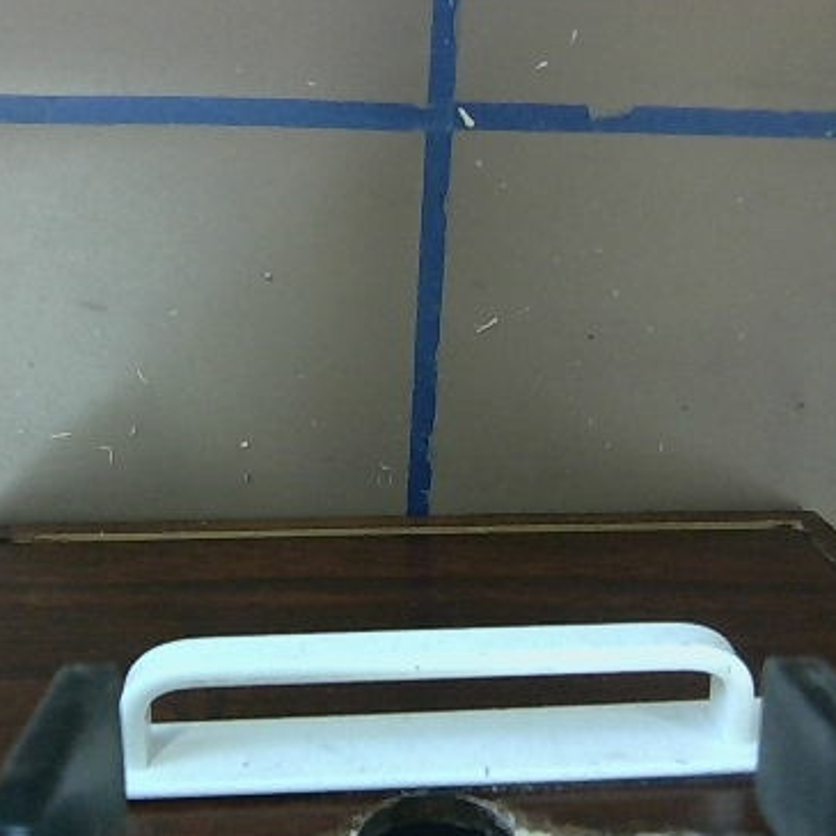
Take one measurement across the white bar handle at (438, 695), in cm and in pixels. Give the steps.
Actual span ≈ 3.9 cm
Edge pixels: (436, 630), (442, 784)
Span in pixels = √((442 - 436)² + (784 - 630)²) = 154 px
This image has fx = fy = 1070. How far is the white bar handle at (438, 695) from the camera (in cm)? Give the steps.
Depth = focal length × actual span / span in pixels = 1070 × 3.9 / 154 = 27.1 cm
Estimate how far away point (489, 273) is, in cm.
41.1
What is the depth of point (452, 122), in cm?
39.3
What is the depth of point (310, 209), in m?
0.40
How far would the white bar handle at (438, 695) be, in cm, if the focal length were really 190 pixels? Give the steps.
Depth = focal length × actual span / span in pixels = 190 × 3.9 / 154 = 4.8 cm
